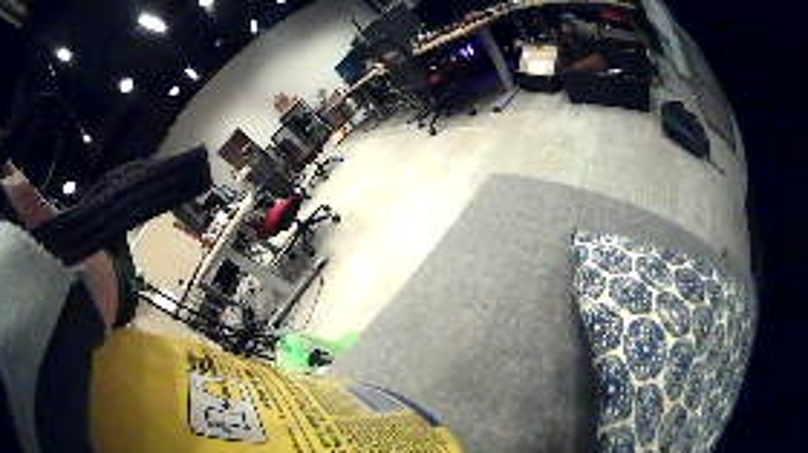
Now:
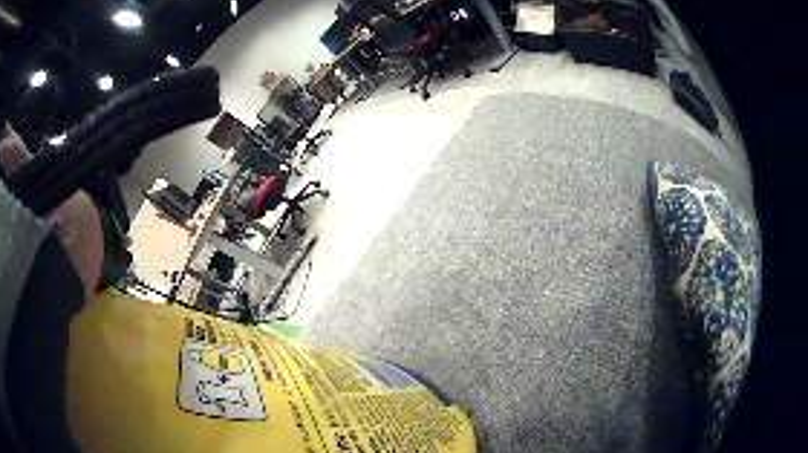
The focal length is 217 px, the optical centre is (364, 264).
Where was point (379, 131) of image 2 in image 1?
[387, 162]
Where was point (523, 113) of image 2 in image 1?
[512, 193]
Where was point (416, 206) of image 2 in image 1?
[444, 250]
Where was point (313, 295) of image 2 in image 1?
[321, 317]
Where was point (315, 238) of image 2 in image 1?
[325, 260]
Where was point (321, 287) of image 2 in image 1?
[330, 309]
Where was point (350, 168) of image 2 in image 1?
[359, 197]
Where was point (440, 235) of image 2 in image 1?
[459, 268]
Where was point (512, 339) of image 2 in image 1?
[497, 318]
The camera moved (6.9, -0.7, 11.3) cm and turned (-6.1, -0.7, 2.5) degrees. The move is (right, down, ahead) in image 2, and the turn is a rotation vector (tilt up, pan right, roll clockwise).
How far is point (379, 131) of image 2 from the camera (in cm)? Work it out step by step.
Match in image 1: (387, 162)
Lens distortion: too large to triangulate
Estimated depth ≈ 183.1 cm
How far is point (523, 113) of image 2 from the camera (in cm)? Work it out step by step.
Match in image 1: (512, 193)
Lens distortion: too large to triangulate
Estimated depth ≈ 13.4 cm
